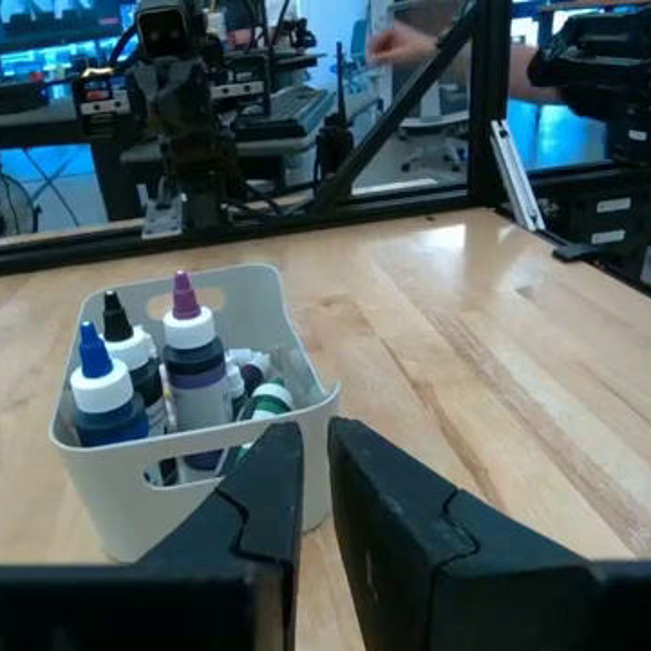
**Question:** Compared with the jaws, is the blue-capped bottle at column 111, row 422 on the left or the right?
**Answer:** left

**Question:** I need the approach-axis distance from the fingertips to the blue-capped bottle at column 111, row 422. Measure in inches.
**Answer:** 5.6

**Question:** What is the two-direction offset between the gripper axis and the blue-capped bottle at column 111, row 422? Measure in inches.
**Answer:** 3.0 left and 3.0 down

